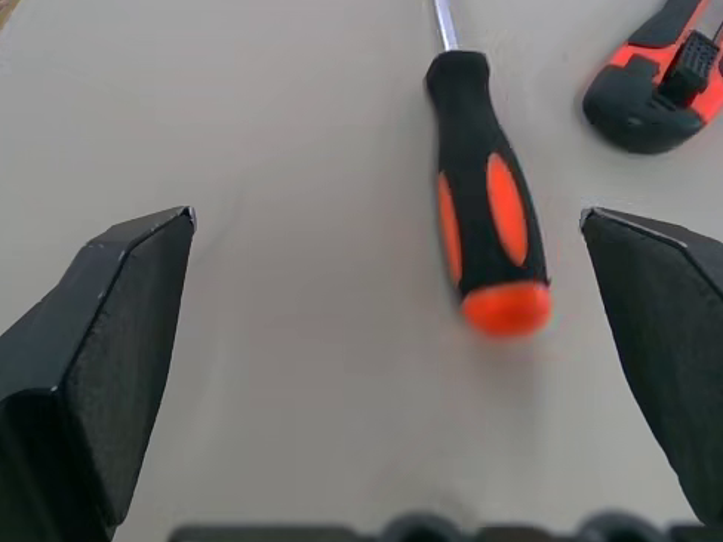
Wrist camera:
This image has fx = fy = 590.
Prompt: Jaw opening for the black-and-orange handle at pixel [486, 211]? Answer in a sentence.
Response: The black-and-orange handle at pixel [486, 211] is approximately 2.3cm in width.

